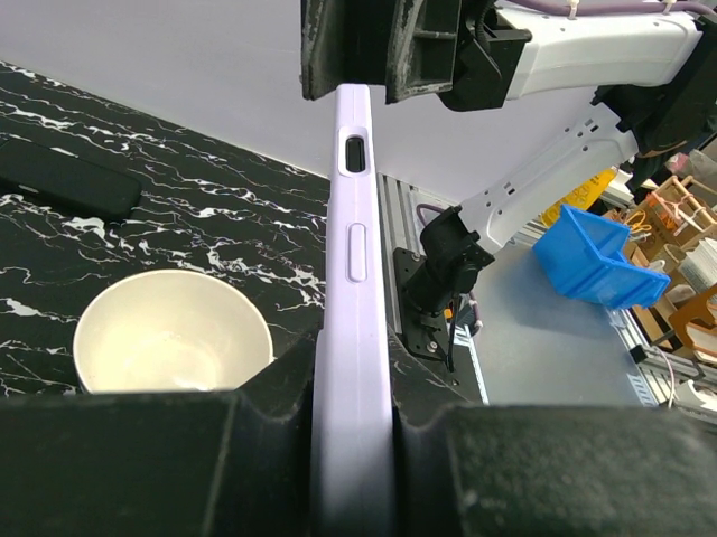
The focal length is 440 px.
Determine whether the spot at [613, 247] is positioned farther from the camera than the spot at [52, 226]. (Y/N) Y
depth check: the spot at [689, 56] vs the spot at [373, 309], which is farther the spot at [689, 56]
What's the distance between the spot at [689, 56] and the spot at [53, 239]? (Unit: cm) approx. 63.6 cm
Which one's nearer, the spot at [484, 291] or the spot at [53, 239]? the spot at [53, 239]
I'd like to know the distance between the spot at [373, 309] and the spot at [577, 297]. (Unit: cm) approx. 86.5 cm
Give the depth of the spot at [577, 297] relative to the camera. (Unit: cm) approx. 84.0 cm
